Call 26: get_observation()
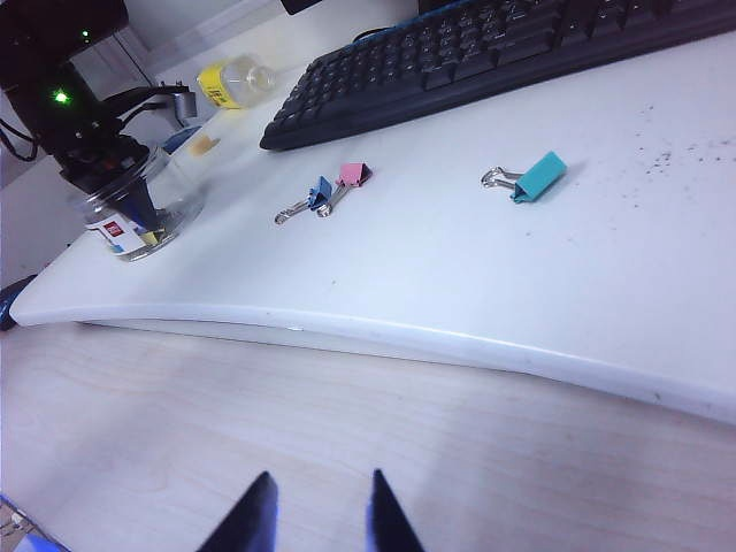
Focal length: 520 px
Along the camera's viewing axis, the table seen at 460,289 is 10 inches out.
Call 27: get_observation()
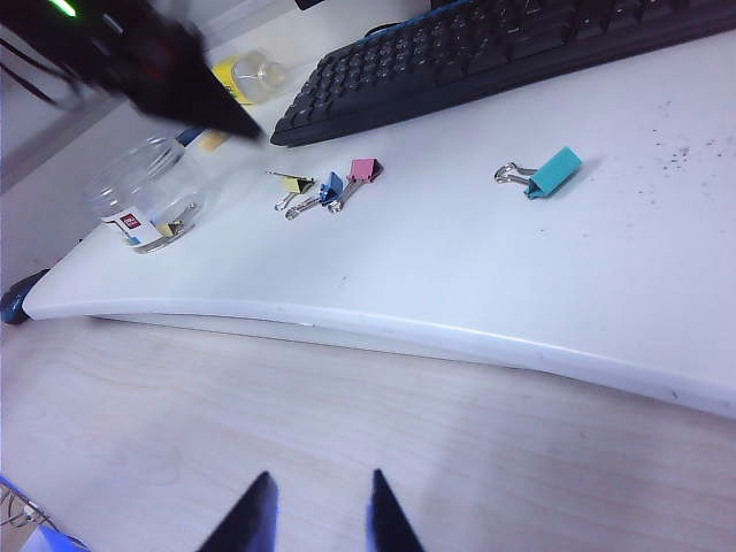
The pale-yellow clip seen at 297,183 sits 16 inches from the camera.
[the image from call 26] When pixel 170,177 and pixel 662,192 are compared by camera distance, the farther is pixel 170,177.
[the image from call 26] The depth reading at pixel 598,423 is 9 inches.
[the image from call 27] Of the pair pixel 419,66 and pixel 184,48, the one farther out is pixel 419,66.
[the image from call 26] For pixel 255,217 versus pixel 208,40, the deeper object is pixel 208,40.
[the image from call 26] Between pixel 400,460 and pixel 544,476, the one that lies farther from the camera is pixel 400,460.
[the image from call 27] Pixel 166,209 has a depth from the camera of 19 inches.
